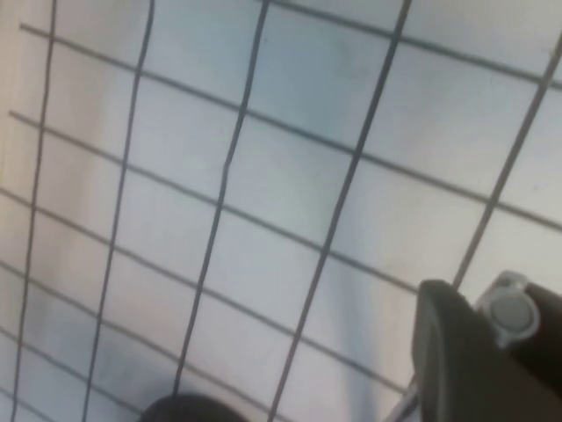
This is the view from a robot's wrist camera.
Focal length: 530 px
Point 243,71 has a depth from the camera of 20.2 cm.
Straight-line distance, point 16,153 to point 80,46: 6.5 cm.
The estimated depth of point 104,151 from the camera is 23.7 cm.
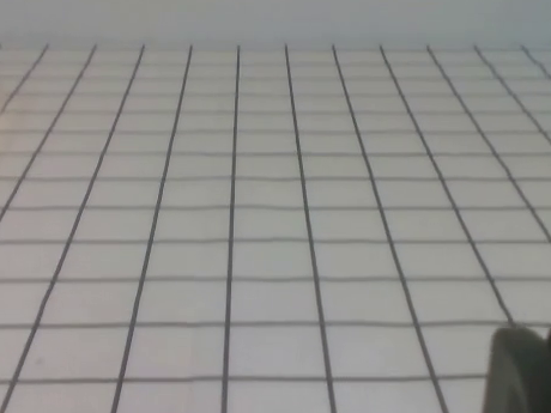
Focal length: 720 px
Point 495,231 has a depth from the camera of 43.7 cm.
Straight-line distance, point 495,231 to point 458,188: 5.4 cm.
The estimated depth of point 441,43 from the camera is 72.2 cm.
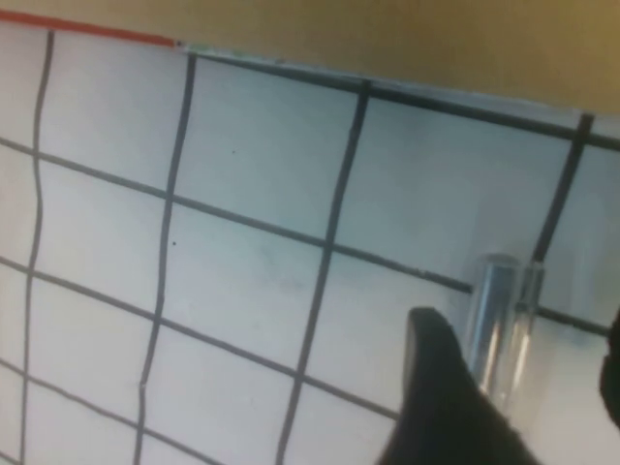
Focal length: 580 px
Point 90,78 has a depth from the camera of 17.0 cm.
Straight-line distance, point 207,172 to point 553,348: 9.9 cm.
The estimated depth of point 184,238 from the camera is 17.1 cm.
